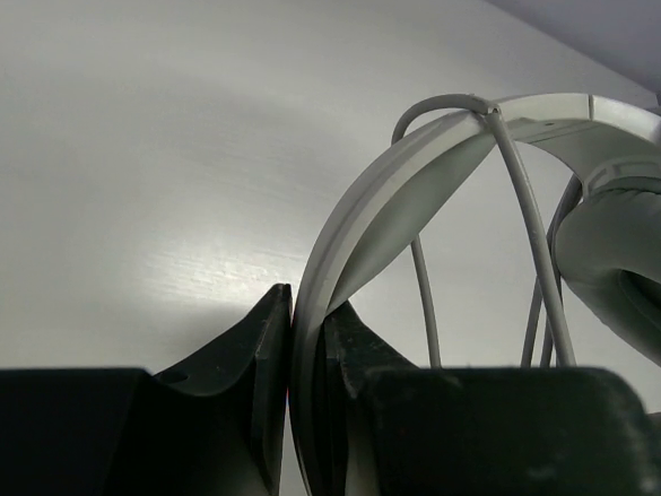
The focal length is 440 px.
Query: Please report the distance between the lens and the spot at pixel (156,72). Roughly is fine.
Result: 12 inches.
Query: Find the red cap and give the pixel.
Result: Can't see any red cap.
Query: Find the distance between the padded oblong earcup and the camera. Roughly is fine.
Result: 6 inches.
